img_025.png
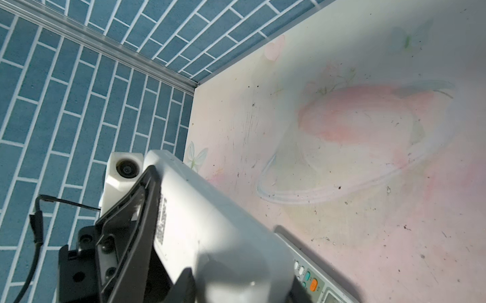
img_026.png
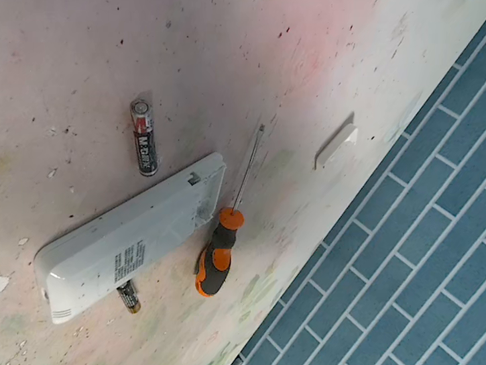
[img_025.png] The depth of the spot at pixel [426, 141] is 9.5in.
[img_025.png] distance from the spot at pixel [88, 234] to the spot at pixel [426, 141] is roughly 12.4in
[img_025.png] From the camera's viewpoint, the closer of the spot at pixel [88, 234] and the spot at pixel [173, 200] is the spot at pixel [173, 200].
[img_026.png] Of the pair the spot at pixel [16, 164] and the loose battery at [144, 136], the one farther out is the loose battery at [144, 136].
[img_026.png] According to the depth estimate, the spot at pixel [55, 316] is 9.2in from the camera.
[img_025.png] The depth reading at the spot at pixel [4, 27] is 17.9in.
